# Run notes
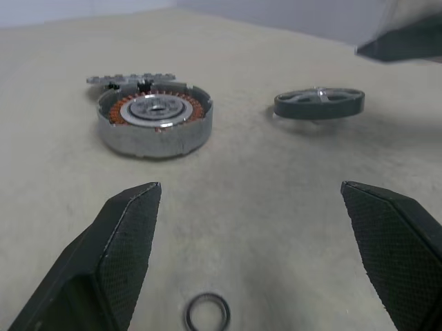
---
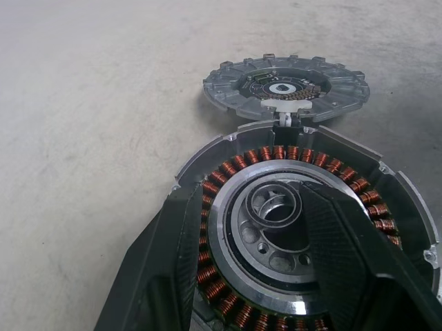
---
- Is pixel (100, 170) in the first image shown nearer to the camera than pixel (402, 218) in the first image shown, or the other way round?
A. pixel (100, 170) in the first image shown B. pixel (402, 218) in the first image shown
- B
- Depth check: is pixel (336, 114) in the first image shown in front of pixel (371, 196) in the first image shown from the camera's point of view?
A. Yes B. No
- B
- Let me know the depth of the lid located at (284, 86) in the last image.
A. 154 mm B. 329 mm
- A
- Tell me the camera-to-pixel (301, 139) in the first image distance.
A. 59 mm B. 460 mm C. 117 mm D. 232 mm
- D
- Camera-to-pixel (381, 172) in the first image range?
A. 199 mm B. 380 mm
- A
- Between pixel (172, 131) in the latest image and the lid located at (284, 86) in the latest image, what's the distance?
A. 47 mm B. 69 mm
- B
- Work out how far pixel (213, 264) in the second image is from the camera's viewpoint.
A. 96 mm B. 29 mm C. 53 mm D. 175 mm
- A
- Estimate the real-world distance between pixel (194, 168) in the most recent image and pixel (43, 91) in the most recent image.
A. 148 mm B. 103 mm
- A
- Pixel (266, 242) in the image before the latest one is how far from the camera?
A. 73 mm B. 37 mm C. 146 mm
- C
